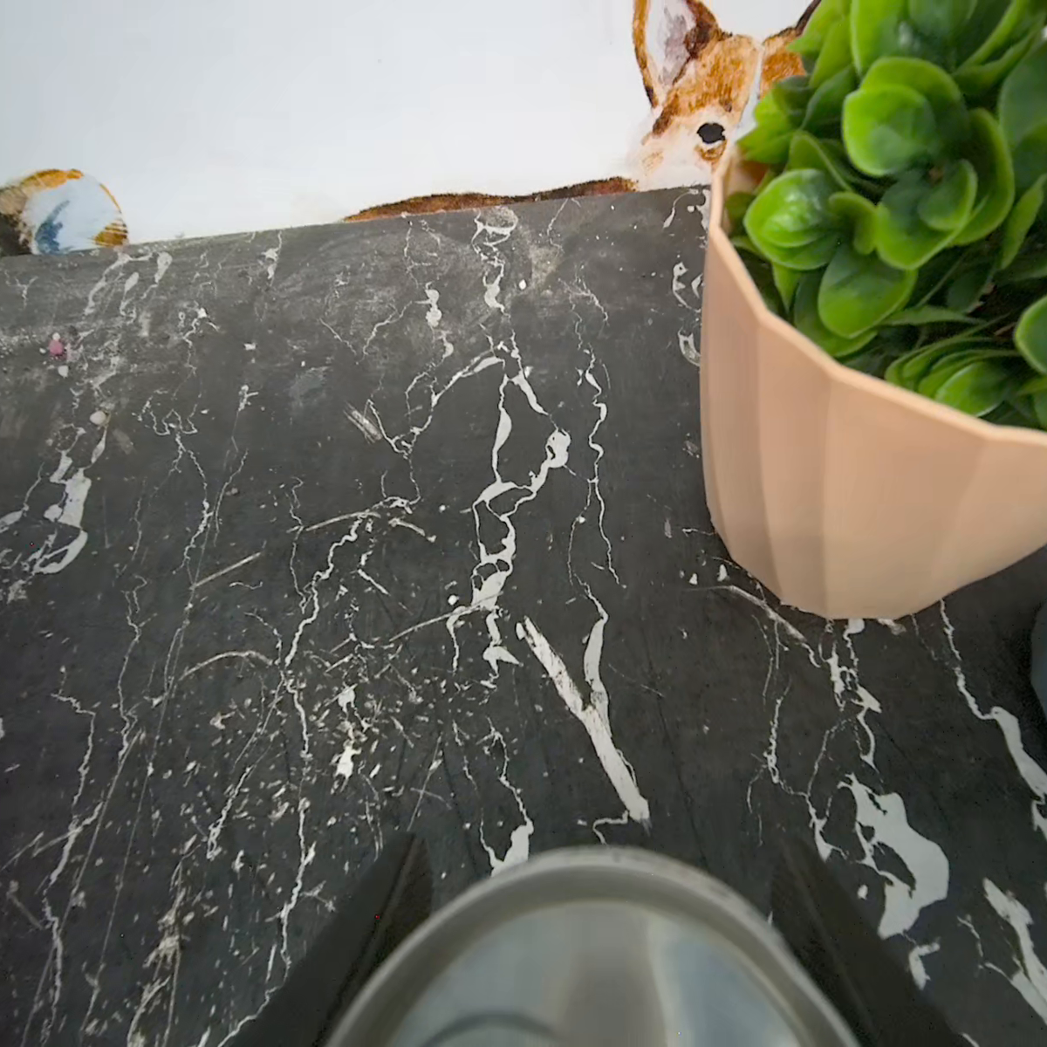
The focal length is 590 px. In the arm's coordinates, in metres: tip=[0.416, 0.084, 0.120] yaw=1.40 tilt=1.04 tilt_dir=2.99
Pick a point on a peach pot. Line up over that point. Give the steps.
Peach pot: pixel (872, 496)
Where the gripper would land: (614, 902)
Gap right in the picture ≈ 0.066 m
Gap up in the picture ≈ 0.077 m
Picture right, in the arm's axes = (cos(yaw), sin(yaw)) = (cos(1.40), sin(1.40)) = (0.170, 0.985)
Picture up, in the arm's axes = (-sin(yaw), cos(yaw)) = (-0.985, 0.170)
Move = gap right · picture right + gap up · picture up = 0.066 · (0.170, 0.985) + 0.077 · (-0.985, 0.170) = (-0.065, 0.078) m
Target = tip + move = (0.416, 0.084) + (-0.065, 0.078) = (0.351, 0.162) m
Length of the move = √((-0.065)² + 0.078²) = 0.102 m
Lined up before the move (within 0.02 m)? 0.102 ≥ 0.02, so no
